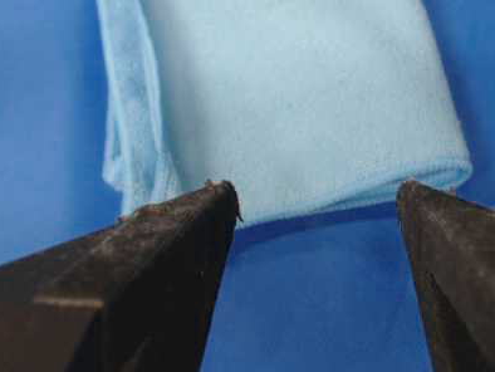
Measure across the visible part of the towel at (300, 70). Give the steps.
Physical size ≈ 14.0 cm
Edge pixels: (110, 93), (438, 55)
Apparent size = √((438 − 110)² + (93 − 55)²) = 330 px
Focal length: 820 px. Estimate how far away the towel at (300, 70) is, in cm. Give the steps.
Depth = focal length × physical size / apparent size = 820 × 14.0 / 330 = 34.8 cm
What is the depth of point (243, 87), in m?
0.344
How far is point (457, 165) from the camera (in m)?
0.325
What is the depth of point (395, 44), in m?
0.355
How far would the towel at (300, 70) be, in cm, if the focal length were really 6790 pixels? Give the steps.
Depth = focal length × physical size / apparent size = 6790 × 14.0 / 330 = 288.1 cm
